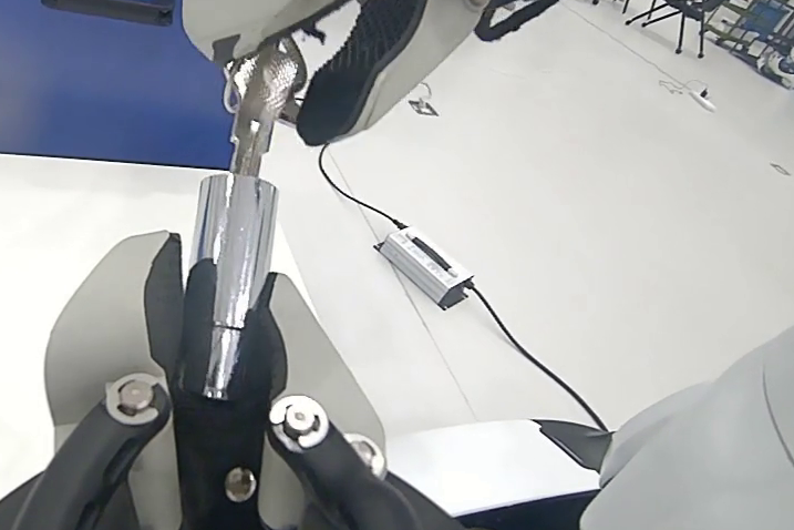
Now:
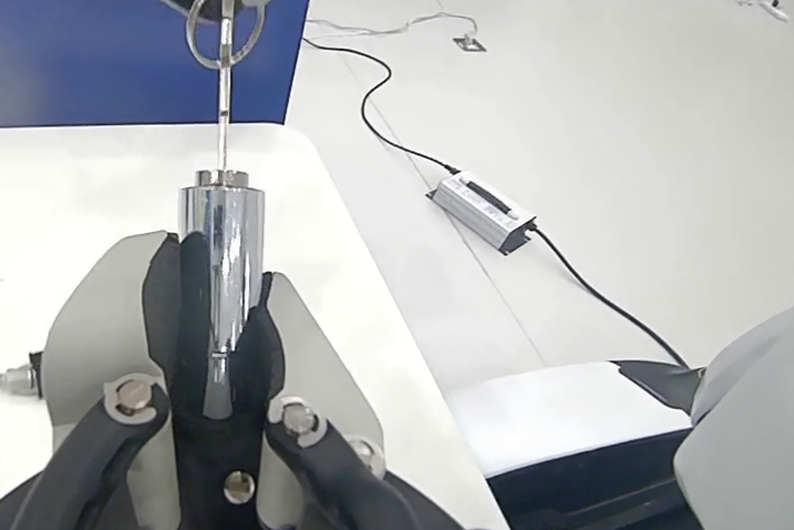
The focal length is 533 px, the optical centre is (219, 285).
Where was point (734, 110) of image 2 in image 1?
[659, 189]
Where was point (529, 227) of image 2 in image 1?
[467, 285]
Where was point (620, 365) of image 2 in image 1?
[541, 424]
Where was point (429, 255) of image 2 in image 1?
[373, 305]
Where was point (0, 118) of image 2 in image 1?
out of view
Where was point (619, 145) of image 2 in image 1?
[554, 214]
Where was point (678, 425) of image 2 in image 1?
[588, 485]
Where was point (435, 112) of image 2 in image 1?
[388, 168]
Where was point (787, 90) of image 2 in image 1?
[709, 175]
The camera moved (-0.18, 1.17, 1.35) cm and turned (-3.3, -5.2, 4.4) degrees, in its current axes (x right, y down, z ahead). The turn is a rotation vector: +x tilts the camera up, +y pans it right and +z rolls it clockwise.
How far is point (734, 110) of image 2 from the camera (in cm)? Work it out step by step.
In image 1: (659, 189)
Lens distortion: too large to triangulate
Depth by eye: about 226.3 cm
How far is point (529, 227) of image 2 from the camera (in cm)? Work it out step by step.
In image 1: (467, 285)
Lens distortion: small
With the camera's turn undone = (467, 285) rotated by (3.3, 5.2, -4.4) degrees = (527, 232)
Disparity in y = 232 - 227 = 5 px, too small to triangulate
Depth by eye: about 145.8 cm
